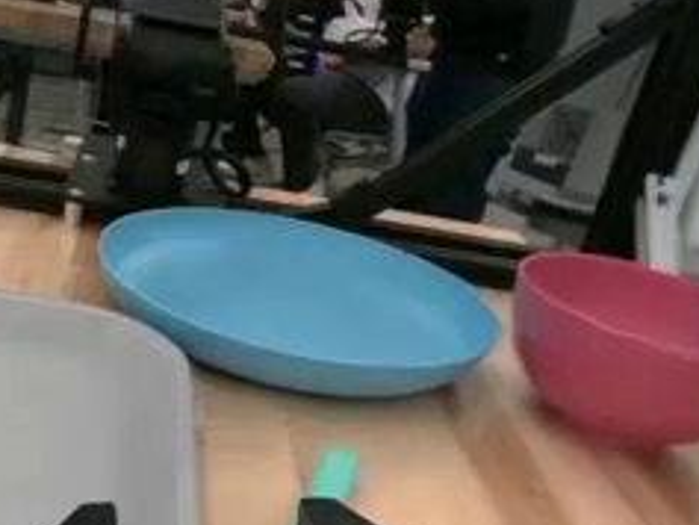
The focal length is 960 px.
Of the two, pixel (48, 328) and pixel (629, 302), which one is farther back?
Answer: Pixel (629, 302)
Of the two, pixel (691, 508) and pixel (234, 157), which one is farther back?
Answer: Pixel (234, 157)
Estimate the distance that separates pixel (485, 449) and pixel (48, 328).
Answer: 24.1 cm
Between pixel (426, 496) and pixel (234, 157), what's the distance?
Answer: 38.6 cm
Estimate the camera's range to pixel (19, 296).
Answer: 50.7 cm
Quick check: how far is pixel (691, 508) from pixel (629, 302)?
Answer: 17.1 cm
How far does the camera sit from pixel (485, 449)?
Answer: 51.8 cm
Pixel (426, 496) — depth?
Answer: 45.3 cm
